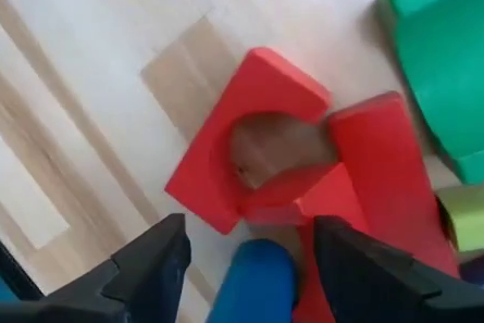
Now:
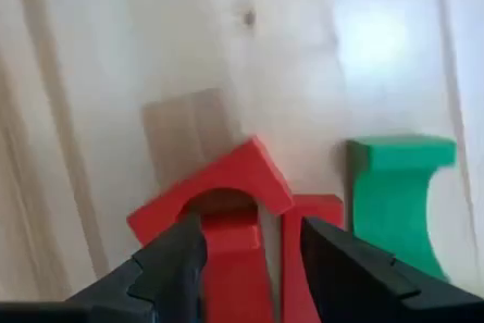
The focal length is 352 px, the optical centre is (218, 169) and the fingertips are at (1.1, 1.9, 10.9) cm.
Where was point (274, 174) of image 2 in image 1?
[295, 78]
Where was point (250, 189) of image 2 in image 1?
[271, 107]
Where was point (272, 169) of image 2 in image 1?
[291, 73]
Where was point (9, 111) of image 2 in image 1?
[34, 126]
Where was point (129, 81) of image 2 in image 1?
[118, 52]
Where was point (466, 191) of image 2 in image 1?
out of view
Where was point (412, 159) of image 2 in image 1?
out of view
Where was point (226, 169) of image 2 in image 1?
[233, 94]
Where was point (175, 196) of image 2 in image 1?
[196, 144]
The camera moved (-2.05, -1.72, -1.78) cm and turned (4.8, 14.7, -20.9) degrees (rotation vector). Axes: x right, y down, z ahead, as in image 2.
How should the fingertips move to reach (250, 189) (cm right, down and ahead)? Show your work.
In image 1: (271, 107)
Lens distortion: small
Without the rotation = (271, 107) rotated by (-4.8, -14.7, 20.9) degrees = (195, 143)
Shift in x = 195 - 250 = -55 px
Pixels from centre = 195 - 218 = -23 px
Depth = (focal length · move right - pixels from centre · move ahead) / shift = (352 · (-2.05) - (-23) · (-1.78)) / (-55) = (-721.6 - 40.94) / (-55) = -762.54 / (-55) = 13.9 cm
Right of the camera = (x - centre x) · depth / focal length = (250 - 218) · 13.9 / 352 = 1.3 cm
Down from the camera = (y - centre y) · depth / focal length = (189 - 169) · 13.9 / 352 = 0.8 cm
From the fingertips = (right, down, depth) - fingertips = (1.3, 0.8, 13.9) - (1.1, 1.9, 10.9) = (0.2, -1.1, 3.0) cm
Between the fingers? no
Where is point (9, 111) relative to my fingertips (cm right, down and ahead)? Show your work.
In image 1: (34, 126)
Lens distortion: small
Without the rotation = (34, 126) rotated by (-4.8, -14.7, 20.9) degrees = (-66, 59)
Shift in x = -66 - 9 = -75 px
Pixels from centre = -66 - 218 = -284 px
Depth = (focal length · move right - pixels from centre · move ahead) / shift = (352 · (-2.05) - (-284) · (-1.78)) / (-75) = (-721.6 - 505.52) / (-75) = -1227.12 / (-75) = 16.4 cm
Right of the camera ≈ -9.9 cm
Down from the camera ≈ -2.7 cm
From the fingertips = (right, down, depth) - fingertips = (-9.9, -2.7, 16.4) - (1.1, 1.9, 10.9) = (-11.0, -4.6, 5.5) cm
Between the fingers? no
